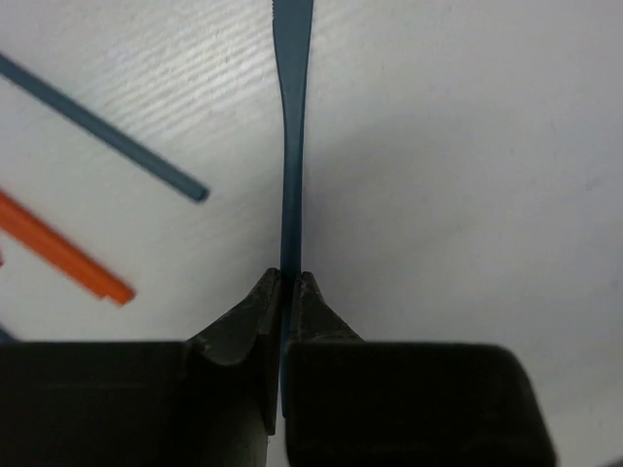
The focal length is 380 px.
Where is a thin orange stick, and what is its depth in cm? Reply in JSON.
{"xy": [20, 224], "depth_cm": 14.6}
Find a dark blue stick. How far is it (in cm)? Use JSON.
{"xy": [18, 75], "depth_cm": 13.3}
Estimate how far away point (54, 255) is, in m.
0.15
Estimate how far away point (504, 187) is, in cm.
15.9
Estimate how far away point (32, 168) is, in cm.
14.3
